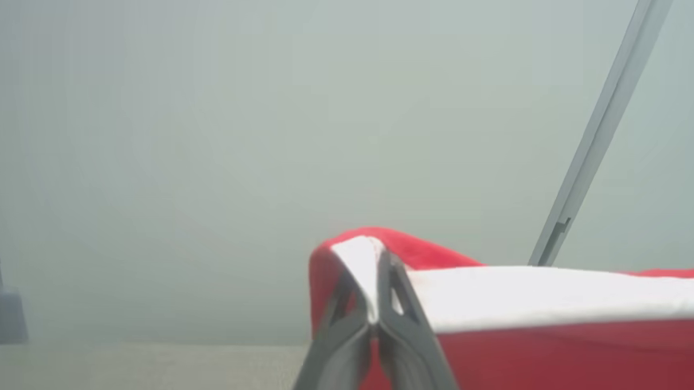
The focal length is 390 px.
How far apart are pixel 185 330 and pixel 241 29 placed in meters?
0.48

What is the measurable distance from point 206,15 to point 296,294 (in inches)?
17.37

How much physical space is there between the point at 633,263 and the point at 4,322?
118.0 centimetres

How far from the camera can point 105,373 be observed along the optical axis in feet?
1.18

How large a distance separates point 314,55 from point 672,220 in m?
0.84

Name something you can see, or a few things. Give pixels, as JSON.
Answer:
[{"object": "garment", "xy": [627, 377]}]

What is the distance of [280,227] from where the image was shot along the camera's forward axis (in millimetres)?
627

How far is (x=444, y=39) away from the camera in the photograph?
0.57 m

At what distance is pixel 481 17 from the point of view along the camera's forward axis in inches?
22.24

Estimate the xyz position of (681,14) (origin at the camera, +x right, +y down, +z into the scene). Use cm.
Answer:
(57.9, -31.5, 63.4)

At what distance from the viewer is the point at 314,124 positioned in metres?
0.57

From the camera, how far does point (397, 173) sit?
637 millimetres

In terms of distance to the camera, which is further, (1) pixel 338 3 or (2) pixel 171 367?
(1) pixel 338 3

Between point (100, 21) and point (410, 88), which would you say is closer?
point (100, 21)

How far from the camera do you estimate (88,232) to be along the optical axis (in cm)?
56.7

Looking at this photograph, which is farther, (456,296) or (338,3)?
(338,3)

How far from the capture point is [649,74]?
671 millimetres

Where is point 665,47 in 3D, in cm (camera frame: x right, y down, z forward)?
(56.4, -26.4, 65.5)
